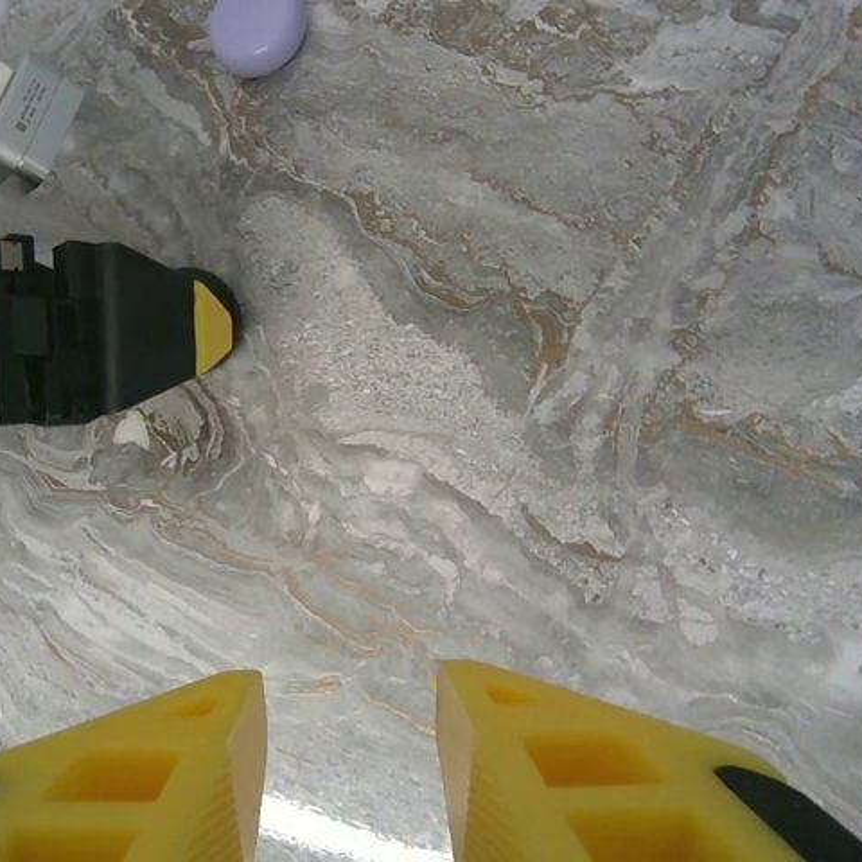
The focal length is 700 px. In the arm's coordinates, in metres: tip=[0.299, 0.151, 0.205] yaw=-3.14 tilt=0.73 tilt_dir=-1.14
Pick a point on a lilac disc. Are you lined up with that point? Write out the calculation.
Lilac disc: pixel (257, 35)
Where the gripper would land if it went straight down: (524, 618)
Error right in the picture ≈ -0.100 m
Error up in the picture ≈ 0.267 m
Picture right, in the arm's axes = (cos(yaw), sin(yaw)) = (cos(-3.14), sin(-3.14)) = (-1.000, -0.002)
Picture up, in the arm's axes = (-sin(yaw), cos(yaw)) = (0.002, -1.000)
Move = error right × picture right + error up × picture up = -0.100 × (-1.000, -0.002) + 0.267 × (0.002, -1.000) = (0.101, -0.267) m
New position = tip + move = (0.299, 0.151) + (0.101, -0.267) = (0.400, -0.116) m
Length of the move = √(0.101² + (-0.267)²) = 0.285 m
Lined up (within 0.02 m)? 0.285 ≥ 0.02, so no
